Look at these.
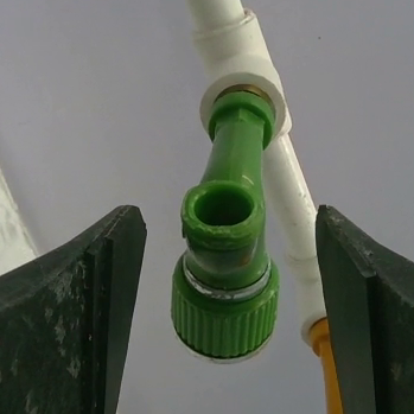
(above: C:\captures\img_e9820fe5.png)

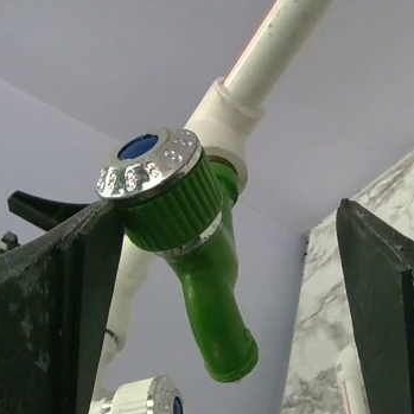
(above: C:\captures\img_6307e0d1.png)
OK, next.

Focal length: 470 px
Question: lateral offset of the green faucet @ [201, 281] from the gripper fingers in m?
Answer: left by 0.010 m

